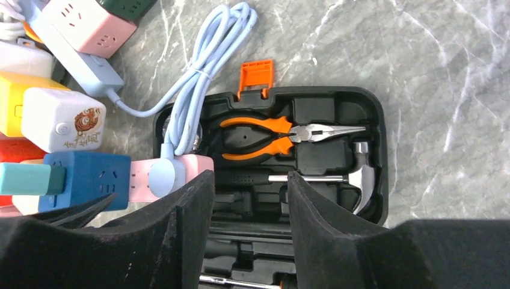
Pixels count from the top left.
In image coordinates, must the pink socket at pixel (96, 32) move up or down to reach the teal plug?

down

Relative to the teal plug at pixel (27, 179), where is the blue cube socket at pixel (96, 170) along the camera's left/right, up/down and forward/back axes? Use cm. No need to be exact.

3 centimeters right; 0 centimeters up; 4 centimeters forward

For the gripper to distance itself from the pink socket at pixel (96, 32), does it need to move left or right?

right

